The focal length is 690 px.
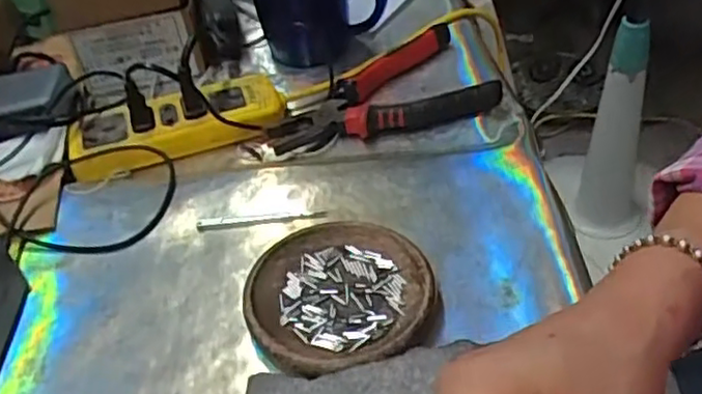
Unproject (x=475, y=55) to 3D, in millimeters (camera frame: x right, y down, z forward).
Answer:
(121, -138, 676)

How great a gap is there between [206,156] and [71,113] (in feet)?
0.394

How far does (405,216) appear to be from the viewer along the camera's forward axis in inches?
19.12

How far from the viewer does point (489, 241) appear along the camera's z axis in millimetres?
462

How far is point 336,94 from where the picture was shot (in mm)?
587

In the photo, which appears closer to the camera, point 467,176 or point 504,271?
point 504,271

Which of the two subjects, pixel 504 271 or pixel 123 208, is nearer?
pixel 504 271

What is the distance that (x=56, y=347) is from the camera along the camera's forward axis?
43.8 centimetres

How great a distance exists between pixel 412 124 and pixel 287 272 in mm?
188

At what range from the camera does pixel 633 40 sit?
86.9 centimetres

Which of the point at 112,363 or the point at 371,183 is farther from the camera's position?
the point at 371,183

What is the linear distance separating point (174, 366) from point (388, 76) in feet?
1.063

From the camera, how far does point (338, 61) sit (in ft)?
2.177

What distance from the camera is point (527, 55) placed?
4.819 feet

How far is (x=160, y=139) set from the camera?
1.825ft

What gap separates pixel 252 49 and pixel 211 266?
0.854 feet

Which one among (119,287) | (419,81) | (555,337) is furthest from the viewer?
(419,81)

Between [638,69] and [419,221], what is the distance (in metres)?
0.568

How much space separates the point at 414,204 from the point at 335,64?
0.223 metres

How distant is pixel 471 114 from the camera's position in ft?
1.926

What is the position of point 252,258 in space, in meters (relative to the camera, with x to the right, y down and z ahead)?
(-0.067, 0.042, 0.476)

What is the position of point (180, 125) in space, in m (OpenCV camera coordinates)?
(-0.137, -0.057, 0.559)

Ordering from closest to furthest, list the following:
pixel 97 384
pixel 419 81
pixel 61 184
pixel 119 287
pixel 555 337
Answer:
pixel 555 337, pixel 97 384, pixel 119 287, pixel 61 184, pixel 419 81
